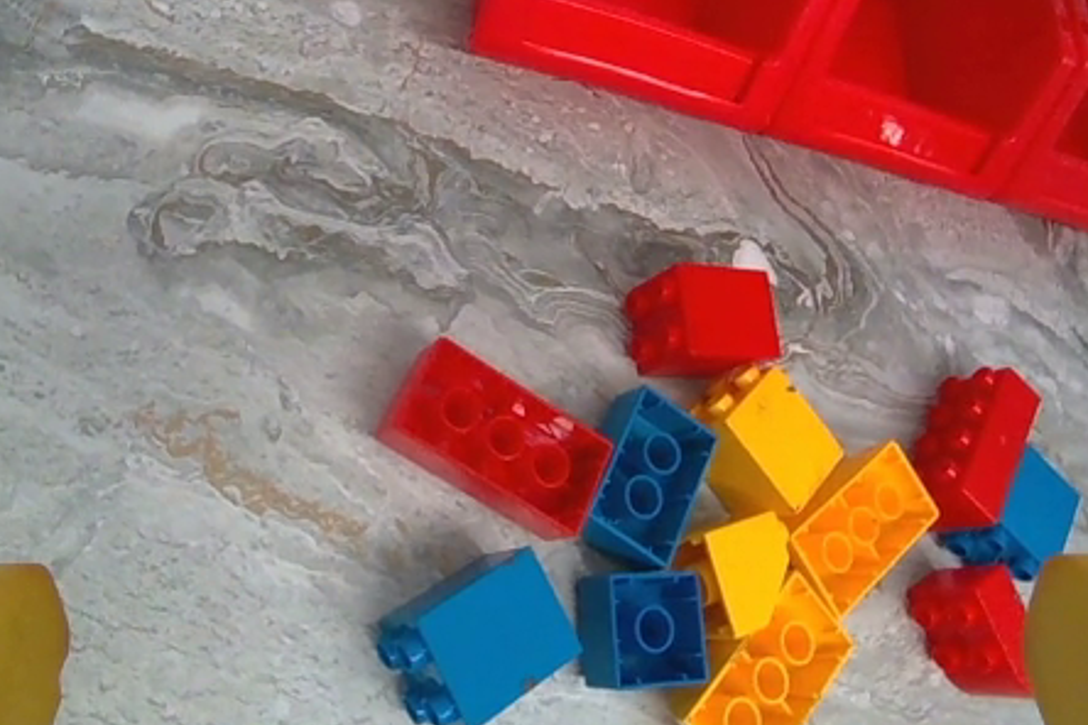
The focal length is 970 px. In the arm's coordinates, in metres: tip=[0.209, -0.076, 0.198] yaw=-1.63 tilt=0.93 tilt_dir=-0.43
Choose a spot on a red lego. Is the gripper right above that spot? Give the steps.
Red lego: pixel (461, 417)
Spot straight below the gripper: (223, 643)
Error right in the image ≈ 0.057 m
Error up in the image ≈ 0.063 m
Image right, in the arm's axes = (cos(yaw), sin(yaw)) = (cos(-1.63), sin(-1.63)) = (-0.059, -0.998)
Image up, in the arm's axes = (-sin(yaw), cos(yaw)) = (0.998, -0.059)
Move = error right × image right + error up × image up = 0.057 × (-0.059, -0.998) + 0.063 × (0.998, -0.059) = (0.060, -0.061) m
New position = tip + move = (0.209, -0.076) + (0.060, -0.061) = (0.269, -0.137) m
Length of the move = √(0.060² + (-0.061)²) = 0.086 m
Lined up (within 0.02 m)? 0.086 ≥ 0.02, so no
